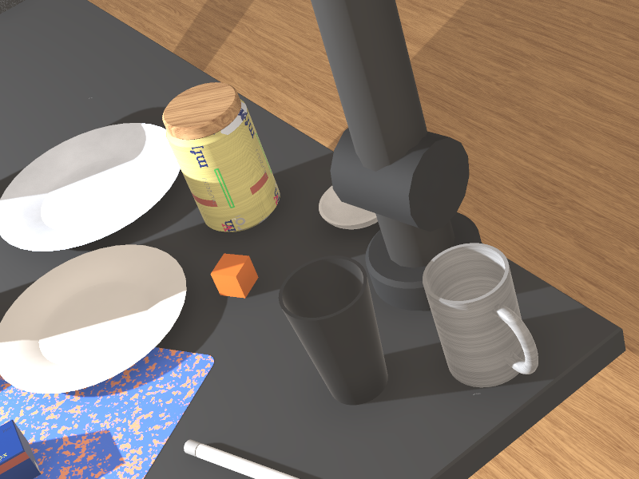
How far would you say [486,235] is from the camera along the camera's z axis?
2325mm

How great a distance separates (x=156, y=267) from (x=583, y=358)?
17.30 inches

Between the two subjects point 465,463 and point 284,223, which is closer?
point 465,463

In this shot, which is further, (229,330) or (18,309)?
(18,309)

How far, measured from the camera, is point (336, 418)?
0.914m

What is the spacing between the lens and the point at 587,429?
1886mm

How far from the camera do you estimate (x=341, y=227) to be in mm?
1078

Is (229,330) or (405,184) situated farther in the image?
(229,330)

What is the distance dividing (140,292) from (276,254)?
141mm

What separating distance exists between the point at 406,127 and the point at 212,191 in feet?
0.921

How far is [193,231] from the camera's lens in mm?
1164

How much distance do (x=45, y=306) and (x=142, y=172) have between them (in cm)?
21.6

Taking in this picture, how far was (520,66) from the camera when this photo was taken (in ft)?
9.046

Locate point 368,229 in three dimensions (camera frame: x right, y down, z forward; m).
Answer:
(0.048, -0.010, 1.086)

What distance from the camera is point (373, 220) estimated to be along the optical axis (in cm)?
106.7

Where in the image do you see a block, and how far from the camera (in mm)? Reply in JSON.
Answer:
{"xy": [234, 275], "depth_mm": 1044}

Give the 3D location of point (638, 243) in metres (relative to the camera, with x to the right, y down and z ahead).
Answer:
(0.623, 0.009, 2.182)

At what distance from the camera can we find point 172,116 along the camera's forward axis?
3.552 ft
